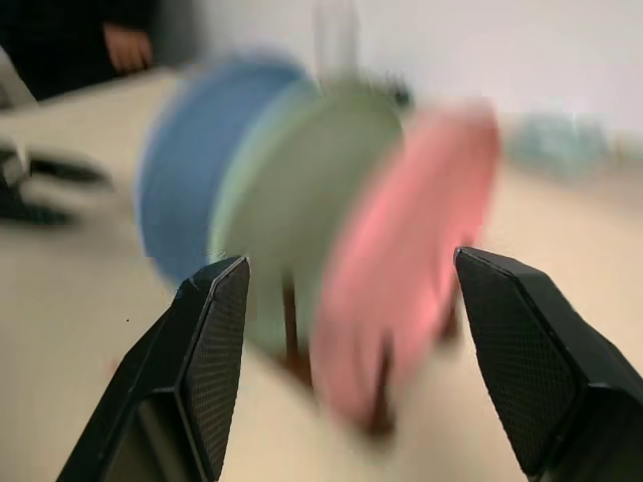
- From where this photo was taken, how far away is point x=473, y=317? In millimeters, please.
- It's about 94 mm away.
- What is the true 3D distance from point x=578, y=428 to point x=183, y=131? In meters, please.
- Just about 0.245 m.
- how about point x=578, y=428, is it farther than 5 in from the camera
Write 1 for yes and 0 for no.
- 0
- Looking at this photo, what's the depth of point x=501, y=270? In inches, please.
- Approximately 3.2 in.
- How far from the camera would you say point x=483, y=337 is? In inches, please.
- Maybe 3.5 in.
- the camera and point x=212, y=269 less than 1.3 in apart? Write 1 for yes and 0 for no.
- 0
